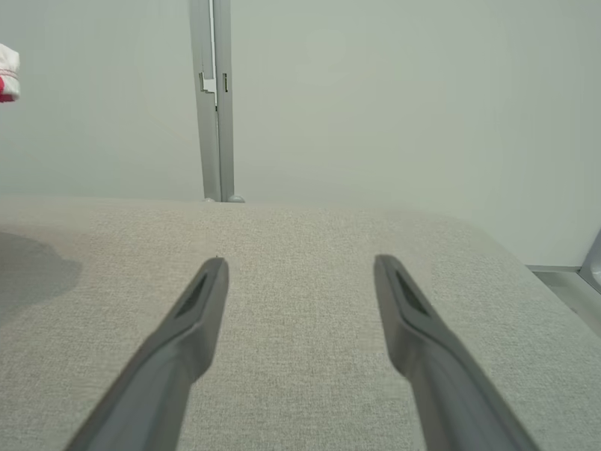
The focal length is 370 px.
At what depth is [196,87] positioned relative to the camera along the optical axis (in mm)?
687

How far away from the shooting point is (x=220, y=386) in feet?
0.751

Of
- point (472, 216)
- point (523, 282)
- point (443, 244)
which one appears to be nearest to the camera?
point (523, 282)

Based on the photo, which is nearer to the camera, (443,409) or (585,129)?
(443,409)

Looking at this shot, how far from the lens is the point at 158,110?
2.302ft

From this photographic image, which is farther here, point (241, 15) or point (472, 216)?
point (472, 216)

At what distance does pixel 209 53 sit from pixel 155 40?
9.6 cm

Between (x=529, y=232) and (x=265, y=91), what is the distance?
69.8 centimetres

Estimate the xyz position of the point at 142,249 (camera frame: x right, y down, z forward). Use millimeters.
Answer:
(-155, 23, 355)

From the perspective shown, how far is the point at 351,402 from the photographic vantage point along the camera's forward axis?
0.228 m

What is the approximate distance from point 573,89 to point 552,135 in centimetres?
9.2

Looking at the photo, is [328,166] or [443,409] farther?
[328,166]

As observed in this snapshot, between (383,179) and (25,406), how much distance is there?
0.720 m

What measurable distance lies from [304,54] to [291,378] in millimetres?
604

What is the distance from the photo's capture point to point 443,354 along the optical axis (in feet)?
0.234

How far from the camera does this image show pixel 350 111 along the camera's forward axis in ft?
2.406

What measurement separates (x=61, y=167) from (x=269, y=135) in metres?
0.435

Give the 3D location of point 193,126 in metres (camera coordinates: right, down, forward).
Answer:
(-0.209, -0.195, 0.719)

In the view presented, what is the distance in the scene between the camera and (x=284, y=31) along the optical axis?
26.02 inches

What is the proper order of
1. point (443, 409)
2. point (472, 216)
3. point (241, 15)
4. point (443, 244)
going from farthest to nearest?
point (472, 216) > point (241, 15) > point (443, 244) > point (443, 409)

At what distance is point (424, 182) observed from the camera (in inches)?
32.06

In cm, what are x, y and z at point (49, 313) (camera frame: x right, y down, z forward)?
(-19.0, 6.6, 26.8)

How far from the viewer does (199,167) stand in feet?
2.484
